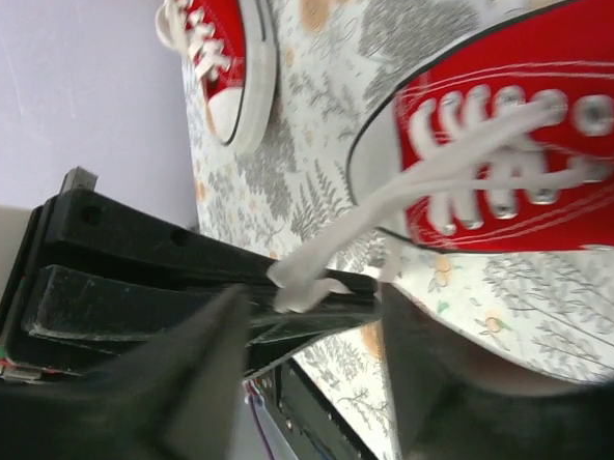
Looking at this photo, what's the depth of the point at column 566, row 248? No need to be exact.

14cm.

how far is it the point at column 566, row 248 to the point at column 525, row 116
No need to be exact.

4cm.

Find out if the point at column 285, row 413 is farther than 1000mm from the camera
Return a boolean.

False

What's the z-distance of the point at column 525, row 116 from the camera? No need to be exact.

13cm.

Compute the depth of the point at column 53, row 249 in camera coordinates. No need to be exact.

15cm.

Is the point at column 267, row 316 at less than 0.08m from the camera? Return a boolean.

False

